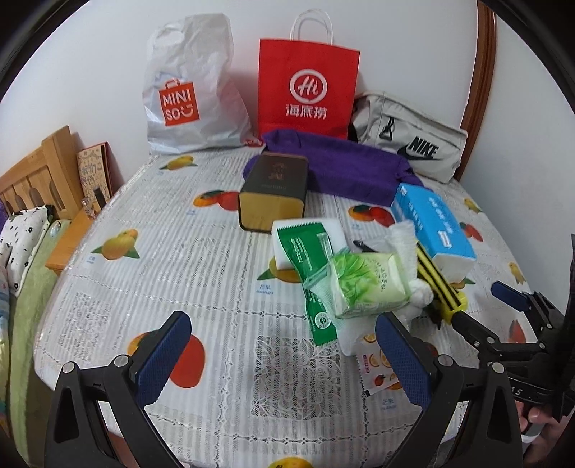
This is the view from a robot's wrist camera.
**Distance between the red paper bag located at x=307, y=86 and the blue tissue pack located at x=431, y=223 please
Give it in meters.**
0.397

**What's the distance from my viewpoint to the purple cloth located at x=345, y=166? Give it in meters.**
0.444

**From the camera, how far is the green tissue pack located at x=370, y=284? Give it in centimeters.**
18.1

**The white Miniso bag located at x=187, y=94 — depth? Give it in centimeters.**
32.4

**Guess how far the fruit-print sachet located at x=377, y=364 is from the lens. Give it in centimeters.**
17.0

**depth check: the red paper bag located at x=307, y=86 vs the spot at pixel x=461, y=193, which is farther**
spot at pixel x=461, y=193

